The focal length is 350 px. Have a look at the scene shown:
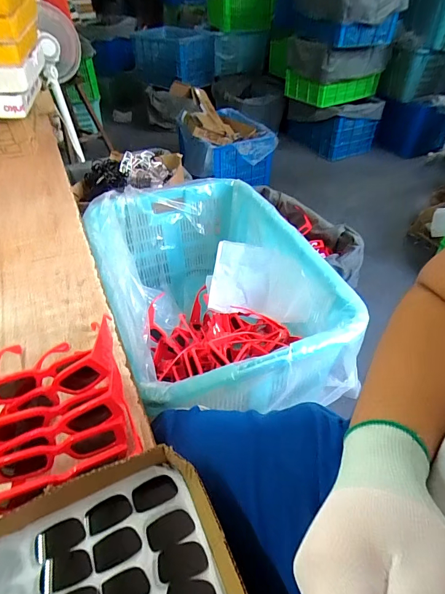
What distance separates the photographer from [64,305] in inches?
25.92

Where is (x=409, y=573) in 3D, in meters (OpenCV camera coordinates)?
(0.089, 0.132, 0.169)

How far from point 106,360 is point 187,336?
592 mm

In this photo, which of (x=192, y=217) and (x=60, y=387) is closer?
(x=60, y=387)

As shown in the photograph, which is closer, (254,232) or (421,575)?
(421,575)

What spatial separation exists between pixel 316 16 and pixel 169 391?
2565mm

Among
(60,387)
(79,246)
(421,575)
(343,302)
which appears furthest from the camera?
(79,246)

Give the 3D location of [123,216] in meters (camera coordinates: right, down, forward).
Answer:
(-0.285, -0.230, 1.012)

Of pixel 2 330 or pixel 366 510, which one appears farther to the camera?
pixel 2 330

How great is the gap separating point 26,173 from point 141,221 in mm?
368

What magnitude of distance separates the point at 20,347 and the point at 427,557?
0.600 metres

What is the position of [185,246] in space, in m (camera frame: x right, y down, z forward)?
(-0.120, -0.167, 1.160)

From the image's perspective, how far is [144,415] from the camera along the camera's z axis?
1.649ft

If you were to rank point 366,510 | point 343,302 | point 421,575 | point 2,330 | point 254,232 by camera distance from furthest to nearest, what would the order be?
1. point 254,232
2. point 343,302
3. point 2,330
4. point 366,510
5. point 421,575

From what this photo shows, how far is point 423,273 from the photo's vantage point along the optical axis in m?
0.362

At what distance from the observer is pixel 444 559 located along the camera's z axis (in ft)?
0.572

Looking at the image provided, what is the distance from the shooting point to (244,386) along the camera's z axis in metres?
0.620

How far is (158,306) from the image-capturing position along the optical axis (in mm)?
1028

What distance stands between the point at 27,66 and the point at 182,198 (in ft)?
1.864

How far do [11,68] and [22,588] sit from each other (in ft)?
3.698

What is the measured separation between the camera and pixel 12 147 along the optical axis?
1117 millimetres

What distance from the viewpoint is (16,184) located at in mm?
1006

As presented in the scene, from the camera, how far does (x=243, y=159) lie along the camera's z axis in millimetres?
2447
